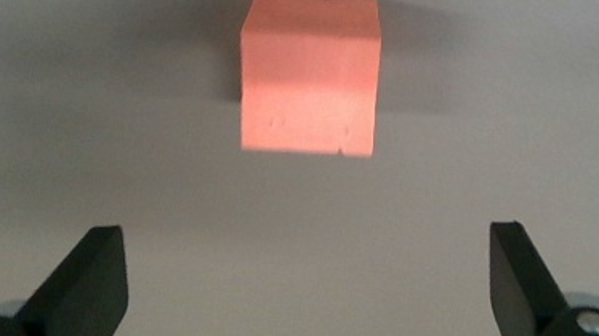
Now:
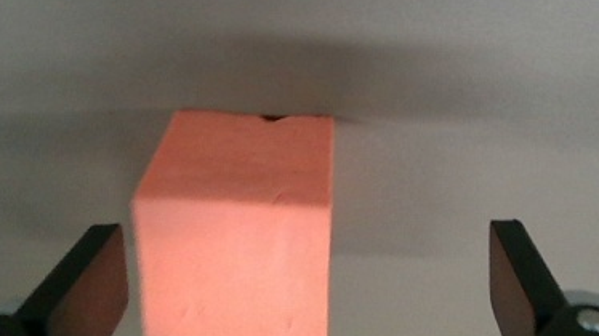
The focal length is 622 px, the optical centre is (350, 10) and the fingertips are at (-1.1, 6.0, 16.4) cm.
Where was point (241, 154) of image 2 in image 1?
[311, 13]
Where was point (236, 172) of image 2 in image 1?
[310, 22]
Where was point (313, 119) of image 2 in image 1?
out of view
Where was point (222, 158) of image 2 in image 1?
[298, 15]
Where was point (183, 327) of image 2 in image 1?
[269, 135]
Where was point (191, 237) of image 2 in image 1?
[280, 61]
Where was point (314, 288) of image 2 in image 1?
[366, 103]
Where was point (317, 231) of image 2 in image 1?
[370, 58]
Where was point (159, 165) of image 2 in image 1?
[254, 17]
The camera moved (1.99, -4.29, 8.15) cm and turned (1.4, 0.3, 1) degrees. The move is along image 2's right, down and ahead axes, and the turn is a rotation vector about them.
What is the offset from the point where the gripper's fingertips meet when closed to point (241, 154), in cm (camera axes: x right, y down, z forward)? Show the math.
In image 1: (311, 13)
Lens distortion: small
Corrected for the turn = (311, 13) rotated by (-1.4, -0.3, -1) degrees = (308, 29)
Shift in y = 29 − 154 = -125 px
Pixels from centre = 29 − 10 = 19 px
Depth = (focal length × move down − pixels from centre × move ahead) ÷ shift = (622 × (-4.29) − 19 × 8.15) ÷ (-125) = (-2668.38 − 154.85) ÷ (-125) = -2823.23 ÷ (-125) = 22.6 cm
Right of the camera = (x − centre x) × depth ÷ focal length = (241 − 350) × 22.6 ÷ 622 = -4.0 cm
Down from the camera = (y − centre y) × depth ÷ focal length = (154 − 10) × 22.6 ÷ 622 = 5.2 cm
From the fingertips = (right, down, depth) − fingertips = (-4.0, 5.2, 22.6) − (-1.1, 6.0, 16.4) = (-2.9, -0.8, 6.2) cm
Between the fingers? no
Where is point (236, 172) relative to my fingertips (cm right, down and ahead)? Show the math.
In image 1: (310, 22)
Lens distortion: small
Corrected for the turn = (310, 22) rotated by (-1.4, -0.3, -1) degrees = (307, 38)
Shift in y = 38 − 172 = -134 px
Pixels from centre = 38 − 10 = 28 px
Depth = (focal length × move down − pixels from centre × move ahead) ÷ shift = (622 × (-4.29) − 28 × 8.15) ÷ (-134) = (-2668.38 − 228.2) ÷ (-134) = -2896.58 ÷ (-134) = 21.6 cm
Right of the camera = (x − centre x) × depth ÷ focal length = (236 − 350) × 21.6 ÷ 622 = -4.0 cm
Down from the camera = (y − centre y) × depth ÷ focal length = (172 − 10) × 21.6 ÷ 622 = 5.6 cm
From the fingertips = (right, down, depth) − fingertips = (-4.0, 5.6, 21.6) − (-1.1, 6.0, 16.4) = (-2.9, -0.4, 5.2) cm
Between the fingers? no
